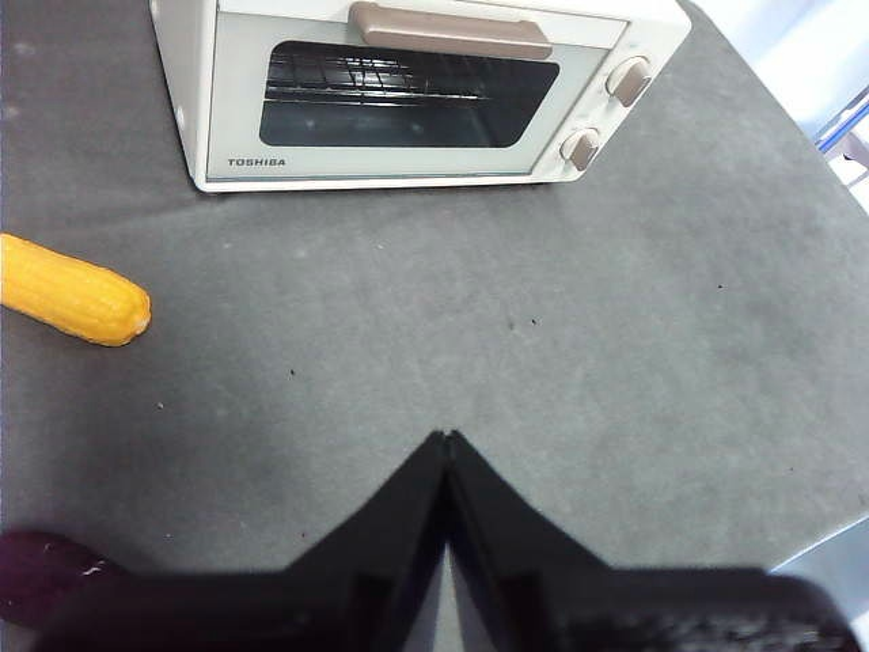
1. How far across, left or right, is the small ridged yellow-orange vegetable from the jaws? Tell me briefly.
0.215 meters left, approximately.
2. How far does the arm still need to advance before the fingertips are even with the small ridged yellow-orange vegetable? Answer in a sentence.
It's 0.250 meters.
